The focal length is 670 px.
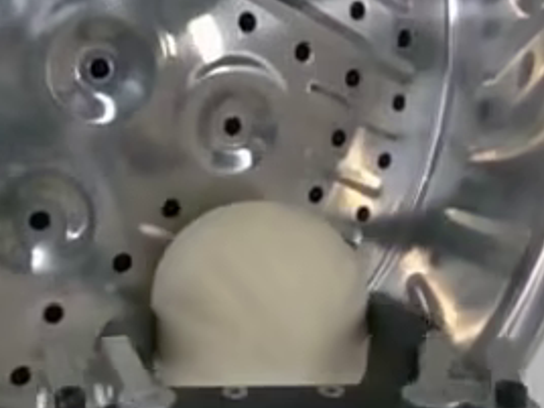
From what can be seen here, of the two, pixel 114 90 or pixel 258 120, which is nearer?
pixel 114 90

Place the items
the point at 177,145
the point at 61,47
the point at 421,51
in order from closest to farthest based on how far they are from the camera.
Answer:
the point at 61,47, the point at 177,145, the point at 421,51

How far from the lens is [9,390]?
244 mm

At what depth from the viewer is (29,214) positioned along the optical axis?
0.682 ft

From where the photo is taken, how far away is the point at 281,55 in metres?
0.229

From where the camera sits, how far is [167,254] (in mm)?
245

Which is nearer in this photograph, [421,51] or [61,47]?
[61,47]

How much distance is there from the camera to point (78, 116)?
0.206m

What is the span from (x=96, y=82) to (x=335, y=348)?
12.2cm

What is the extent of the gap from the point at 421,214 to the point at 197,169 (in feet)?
0.295

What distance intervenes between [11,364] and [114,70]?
4.48 inches

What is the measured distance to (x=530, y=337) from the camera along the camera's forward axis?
238 mm

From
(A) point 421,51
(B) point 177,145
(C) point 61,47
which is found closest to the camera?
(C) point 61,47

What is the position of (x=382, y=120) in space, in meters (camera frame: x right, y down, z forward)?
(0.041, -0.031, 0.250)

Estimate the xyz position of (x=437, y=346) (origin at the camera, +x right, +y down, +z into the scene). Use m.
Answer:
(0.046, 0.039, 0.192)

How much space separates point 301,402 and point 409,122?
12.9 cm

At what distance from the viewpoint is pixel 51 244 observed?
213mm

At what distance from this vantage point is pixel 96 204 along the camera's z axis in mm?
217

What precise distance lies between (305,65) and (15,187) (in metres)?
0.105

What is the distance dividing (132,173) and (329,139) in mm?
72

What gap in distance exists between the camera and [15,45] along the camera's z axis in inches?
7.58

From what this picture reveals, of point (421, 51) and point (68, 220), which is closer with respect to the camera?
point (68, 220)

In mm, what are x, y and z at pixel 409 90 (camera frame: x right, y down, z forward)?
(50, -42, 250)
